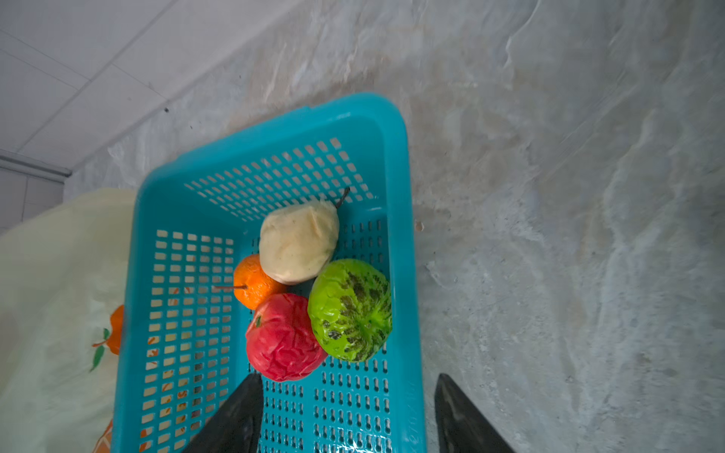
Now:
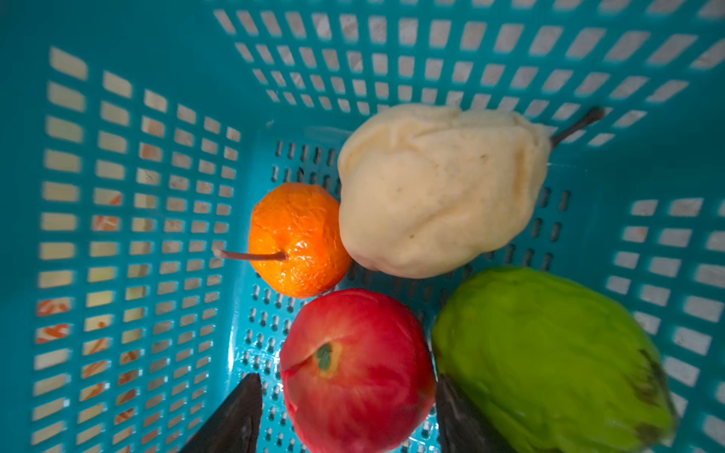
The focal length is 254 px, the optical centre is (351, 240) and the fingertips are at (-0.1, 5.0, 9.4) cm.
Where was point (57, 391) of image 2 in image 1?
[153, 395]
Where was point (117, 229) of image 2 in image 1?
[177, 304]
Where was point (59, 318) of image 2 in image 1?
[155, 346]
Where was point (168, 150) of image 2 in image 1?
[198, 255]
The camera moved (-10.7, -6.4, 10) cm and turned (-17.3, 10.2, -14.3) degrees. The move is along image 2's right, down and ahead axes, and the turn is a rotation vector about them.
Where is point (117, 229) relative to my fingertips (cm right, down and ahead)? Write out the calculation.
Match in image 1: (177, 304)
Lens distortion: small, but non-square pixels can throw off triangulation
Estimated depth ≈ 11.1 cm
Right of the camera = (x − centre x) × depth / focal length = (117 − 351) × 11.1 / 254 = -10.2 cm
Down from the camera = (y − centre y) × depth / focal length = (229 − 240) × 11.1 / 254 = -0.5 cm
From the fingertips = (right, down, depth) − fingertips = (-10.2, -0.5, 11.1) − (-0.1, 5.0, 9.4) = (-10.1, -5.5, 1.7) cm
Is that point where the fingertips would close? no
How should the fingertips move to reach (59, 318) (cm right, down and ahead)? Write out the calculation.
Match in image 1: (155, 346)
Lens distortion: small, but non-square pixels can throw off triangulation
Estimated depth ≈ 10.2 cm
Right of the camera ≈ -11.8 cm
Down from the camera ≈ 2.9 cm
From the fingertips = (right, down, depth) − fingertips = (-11.8, 2.9, 10.2) − (-0.1, 5.0, 9.4) = (-11.7, -2.1, 0.8) cm
Is that point where the fingertips would close? no
